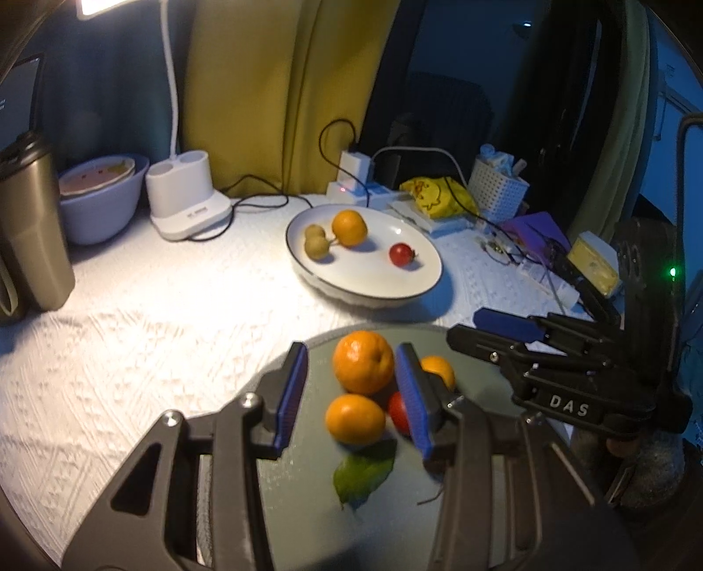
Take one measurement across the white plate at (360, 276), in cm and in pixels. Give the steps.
Real size ≈ 17.0 cm
Opposite edges: (286, 229), (436, 284)
Size in pixels = sqrt((436 - 286)^2 + (284 - 229)^2) = 160 px
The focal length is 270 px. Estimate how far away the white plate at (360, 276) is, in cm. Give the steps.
Distance from the camera = focal length * real size / size in pixels = 270 * 17.0 / 160 = 28.7 cm
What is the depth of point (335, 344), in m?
0.22
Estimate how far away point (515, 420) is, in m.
0.07
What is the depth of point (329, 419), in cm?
14.3
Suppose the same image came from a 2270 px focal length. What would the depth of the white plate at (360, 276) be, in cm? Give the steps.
Distance from the camera = focal length * real size / size in pixels = 2270 * 17.0 / 160 = 241.2 cm
